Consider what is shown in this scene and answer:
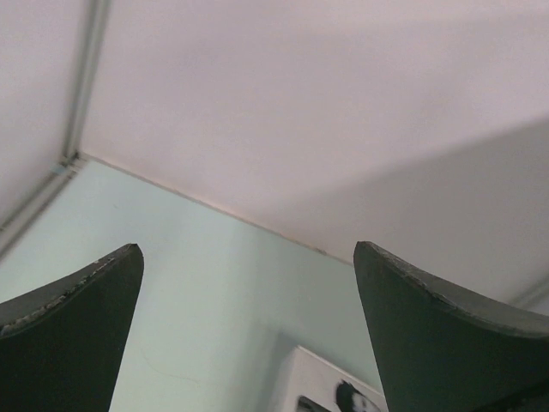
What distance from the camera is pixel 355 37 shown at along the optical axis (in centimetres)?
65.1

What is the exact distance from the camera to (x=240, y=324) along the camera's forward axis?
2.064ft

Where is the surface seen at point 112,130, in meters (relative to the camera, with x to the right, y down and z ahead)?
(-0.333, -0.156, 0.738)

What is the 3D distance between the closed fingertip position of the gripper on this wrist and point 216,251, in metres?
0.597

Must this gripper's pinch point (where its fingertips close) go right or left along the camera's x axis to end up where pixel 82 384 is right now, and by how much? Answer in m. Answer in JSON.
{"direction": "left", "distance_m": 0.040}

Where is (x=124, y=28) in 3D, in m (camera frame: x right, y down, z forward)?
(-0.265, -0.313, 0.633)

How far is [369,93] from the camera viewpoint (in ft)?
2.315

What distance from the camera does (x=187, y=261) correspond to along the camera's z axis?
0.676 m

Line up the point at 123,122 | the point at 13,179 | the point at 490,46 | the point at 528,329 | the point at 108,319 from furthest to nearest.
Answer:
the point at 123,122 → the point at 490,46 → the point at 13,179 → the point at 108,319 → the point at 528,329

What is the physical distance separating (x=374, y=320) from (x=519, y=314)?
53 mm

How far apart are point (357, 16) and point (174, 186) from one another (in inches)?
19.33

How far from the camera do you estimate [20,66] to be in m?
0.465

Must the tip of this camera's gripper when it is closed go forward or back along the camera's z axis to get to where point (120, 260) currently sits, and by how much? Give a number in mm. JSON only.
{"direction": "back", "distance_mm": 26}

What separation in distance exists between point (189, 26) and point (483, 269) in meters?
0.887

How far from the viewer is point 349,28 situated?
642mm

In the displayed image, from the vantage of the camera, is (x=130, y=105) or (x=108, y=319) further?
(x=130, y=105)

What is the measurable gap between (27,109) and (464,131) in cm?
78.0

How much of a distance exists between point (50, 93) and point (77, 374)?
2.062ft

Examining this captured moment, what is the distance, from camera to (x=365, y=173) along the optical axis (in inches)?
31.63

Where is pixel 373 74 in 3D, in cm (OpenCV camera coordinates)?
(18.0, -24.1, 68.7)

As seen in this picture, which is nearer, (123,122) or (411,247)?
(123,122)

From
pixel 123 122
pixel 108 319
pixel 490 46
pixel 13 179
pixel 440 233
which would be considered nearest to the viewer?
pixel 108 319

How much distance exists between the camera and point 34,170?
2.104 ft

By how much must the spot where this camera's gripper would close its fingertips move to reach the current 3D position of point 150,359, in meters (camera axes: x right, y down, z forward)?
(-0.164, 0.197, 0.359)

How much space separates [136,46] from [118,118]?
0.485 ft

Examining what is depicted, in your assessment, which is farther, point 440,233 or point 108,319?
point 440,233

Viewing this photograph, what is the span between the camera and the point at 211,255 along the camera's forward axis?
717mm
